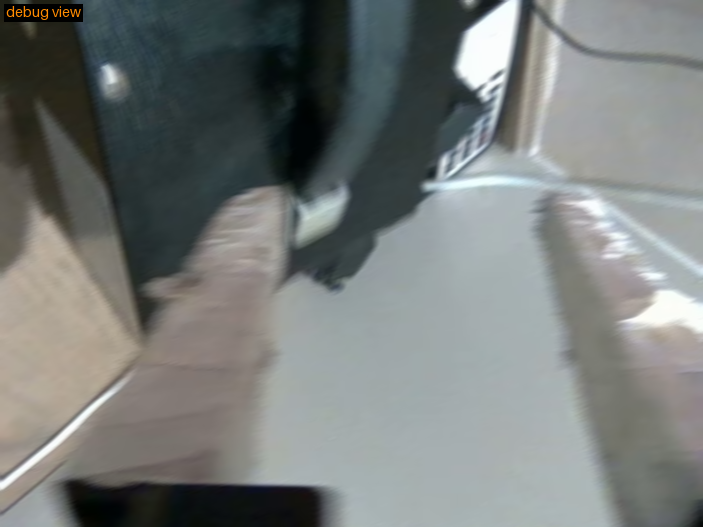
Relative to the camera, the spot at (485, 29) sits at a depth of 0.445 m.
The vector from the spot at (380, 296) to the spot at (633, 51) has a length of 0.320 m.
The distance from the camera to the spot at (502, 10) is 0.436 m.
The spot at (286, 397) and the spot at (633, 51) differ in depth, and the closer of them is the spot at (633, 51).
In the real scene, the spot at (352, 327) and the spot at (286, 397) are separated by 0.096 m, point to point.
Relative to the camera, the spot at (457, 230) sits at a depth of 0.616 m.
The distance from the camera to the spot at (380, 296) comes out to 0.593 m.
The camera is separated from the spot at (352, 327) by 0.580 m.
